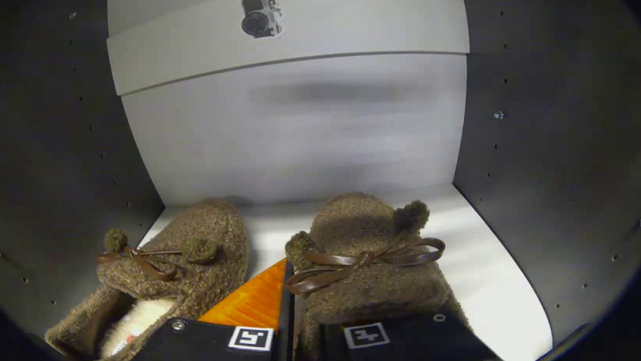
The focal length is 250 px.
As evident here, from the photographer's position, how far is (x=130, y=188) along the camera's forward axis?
0.208 m

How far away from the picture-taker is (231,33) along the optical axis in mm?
163

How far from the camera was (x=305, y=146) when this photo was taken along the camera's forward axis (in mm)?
227

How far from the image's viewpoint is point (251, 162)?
0.770 ft

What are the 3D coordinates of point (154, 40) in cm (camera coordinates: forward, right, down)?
(15.5, -14.6, -13.9)

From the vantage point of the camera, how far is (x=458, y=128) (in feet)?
0.720

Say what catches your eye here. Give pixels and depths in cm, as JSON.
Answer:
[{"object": "white shelf", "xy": [294, 40], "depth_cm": 17.0}, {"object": "white floor", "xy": [485, 278], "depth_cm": 15.3}, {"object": "pale back wall", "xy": [301, 130], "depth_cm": 21.7}]

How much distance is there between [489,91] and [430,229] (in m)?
0.146

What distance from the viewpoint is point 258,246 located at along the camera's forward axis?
0.219 metres

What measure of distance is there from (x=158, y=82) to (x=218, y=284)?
19.8 cm

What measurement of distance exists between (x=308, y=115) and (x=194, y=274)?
16.3 centimetres

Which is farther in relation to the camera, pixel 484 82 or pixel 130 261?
pixel 484 82

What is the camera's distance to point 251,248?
21.7cm

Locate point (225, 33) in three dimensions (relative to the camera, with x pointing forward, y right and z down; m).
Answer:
(0.163, -0.075, -0.135)

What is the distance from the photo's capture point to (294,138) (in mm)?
221

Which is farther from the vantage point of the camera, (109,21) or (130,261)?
(109,21)

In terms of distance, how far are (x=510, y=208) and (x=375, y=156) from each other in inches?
5.36
